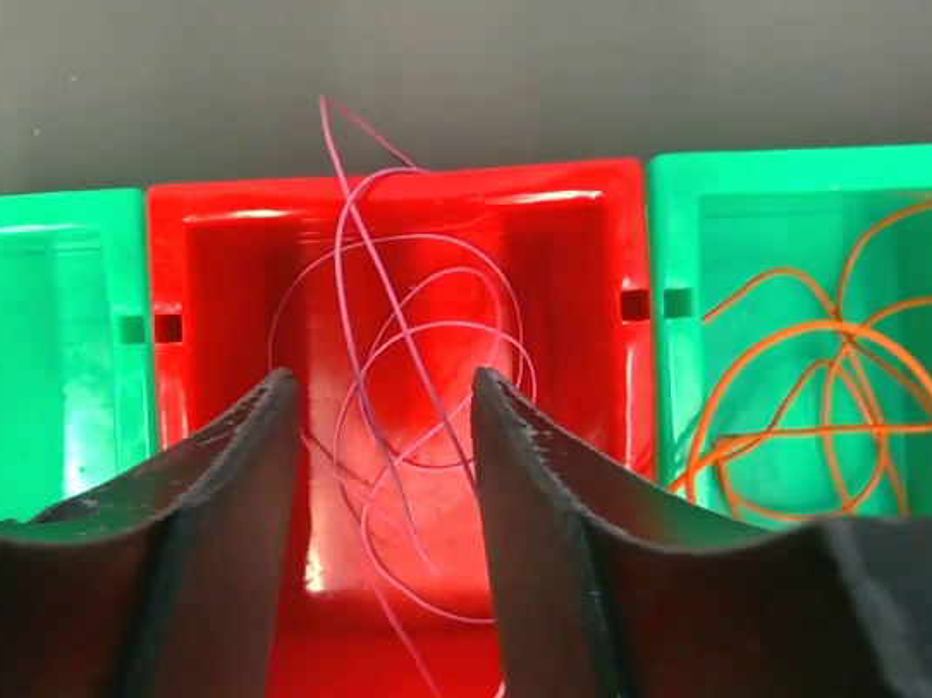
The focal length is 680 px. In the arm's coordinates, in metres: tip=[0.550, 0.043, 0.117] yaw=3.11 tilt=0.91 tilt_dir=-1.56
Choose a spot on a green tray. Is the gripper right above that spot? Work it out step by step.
Green tray: at (2, 380)
Spot straight below the gripper: (402, 359)
Offset right in the picture ≈ -0.147 m
Offset up in the picture ≈ -0.010 m
Picture right, in the arm's axes = (cos(yaw), sin(yaw)) = (cos(3.11), sin(3.11)) = (-1.000, 0.032)
Picture up, in the arm's axes = (-sin(yaw), cos(yaw)) = (-0.032, -1.000)
Move = offset right × picture right + offset up × picture up = -0.147 × (-1.000, 0.032) + (-0.010) × (-0.032, -1.000) = (0.147, 0.005) m
Target = tip + move = (0.550, 0.043) + (0.147, 0.005) = (0.697, 0.048) m
Length of the move = √(0.147² + 0.005²) = 0.147 m
Lined up (within 0.02 m)? 0.147 ≥ 0.02, so no
